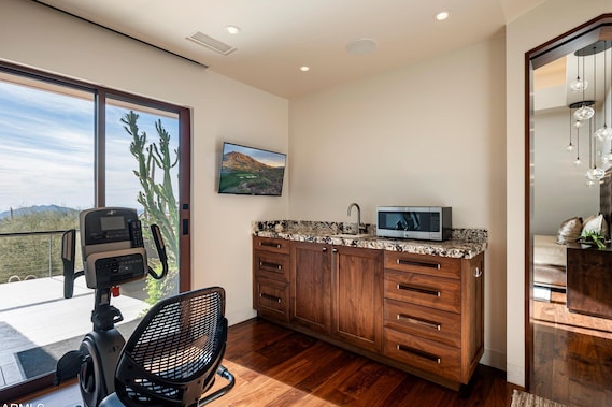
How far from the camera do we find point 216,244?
3.22m

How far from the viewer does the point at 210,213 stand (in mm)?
3175

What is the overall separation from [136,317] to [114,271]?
1.48 meters

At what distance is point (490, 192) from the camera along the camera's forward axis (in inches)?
98.8

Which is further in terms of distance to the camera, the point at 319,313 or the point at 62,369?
the point at 319,313

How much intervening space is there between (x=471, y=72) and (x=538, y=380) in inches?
96.4

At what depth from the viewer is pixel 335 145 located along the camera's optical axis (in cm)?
356

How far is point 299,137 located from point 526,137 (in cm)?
241

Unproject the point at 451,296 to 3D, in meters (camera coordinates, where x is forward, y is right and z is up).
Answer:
(2.13, 1.00, -0.64)

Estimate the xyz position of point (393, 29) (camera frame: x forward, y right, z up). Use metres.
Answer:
(2.38, 0.67, 1.34)

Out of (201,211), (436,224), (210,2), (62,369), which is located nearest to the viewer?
(62,369)

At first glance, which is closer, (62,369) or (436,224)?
(62,369)

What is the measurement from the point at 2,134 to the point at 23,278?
38.7 inches

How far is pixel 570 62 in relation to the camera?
157 inches

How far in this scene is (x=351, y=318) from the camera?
8.82 ft

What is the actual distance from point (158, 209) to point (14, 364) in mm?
1413

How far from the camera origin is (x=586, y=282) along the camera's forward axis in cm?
357

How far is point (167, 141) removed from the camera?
9.63 feet

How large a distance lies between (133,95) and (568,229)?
5890 mm

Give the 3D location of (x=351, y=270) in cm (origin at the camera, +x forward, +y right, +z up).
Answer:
(269, 39, -57)

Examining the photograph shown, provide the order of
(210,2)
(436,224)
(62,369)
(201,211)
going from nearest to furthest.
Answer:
(62,369) < (210,2) < (436,224) < (201,211)

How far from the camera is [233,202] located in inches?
133

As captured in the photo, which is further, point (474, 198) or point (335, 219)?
point (335, 219)
